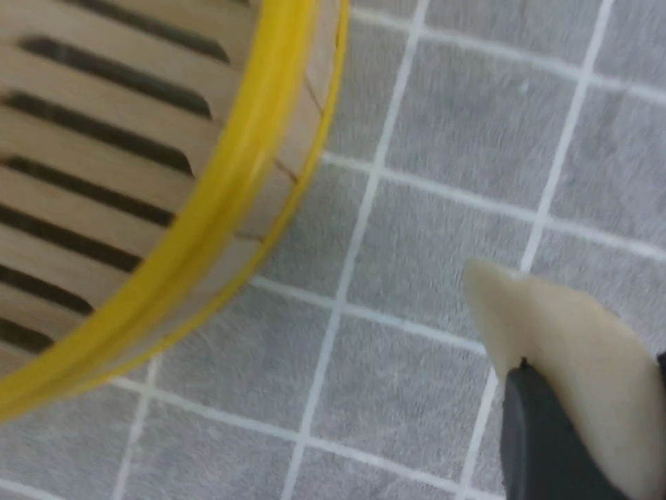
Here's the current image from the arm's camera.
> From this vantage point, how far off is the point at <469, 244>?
18.2 centimetres
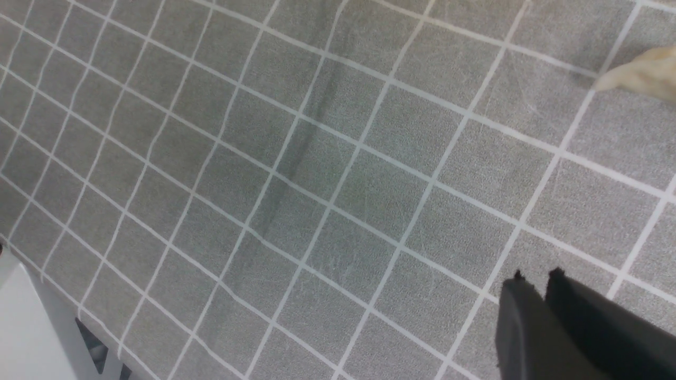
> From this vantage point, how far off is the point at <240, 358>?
29.5 centimetres
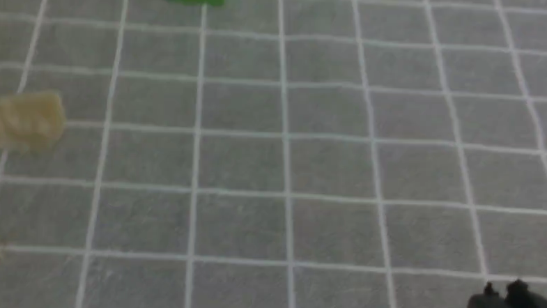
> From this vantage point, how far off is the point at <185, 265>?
29.7 centimetres
